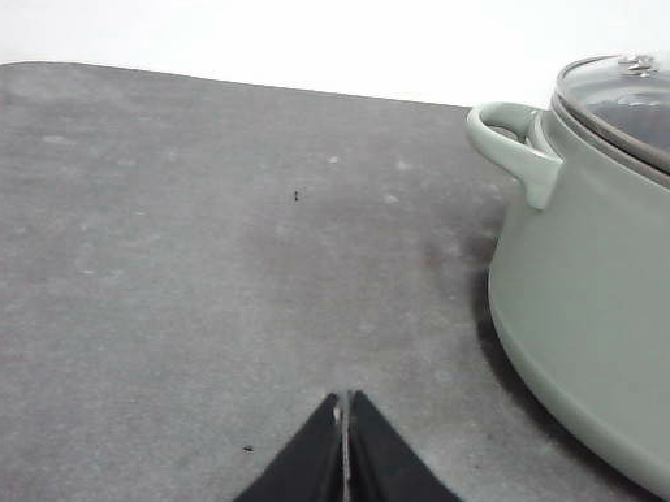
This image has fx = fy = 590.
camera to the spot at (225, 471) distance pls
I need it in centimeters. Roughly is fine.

25 cm

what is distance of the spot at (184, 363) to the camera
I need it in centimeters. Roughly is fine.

30 cm

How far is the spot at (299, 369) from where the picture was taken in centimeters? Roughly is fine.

30 cm

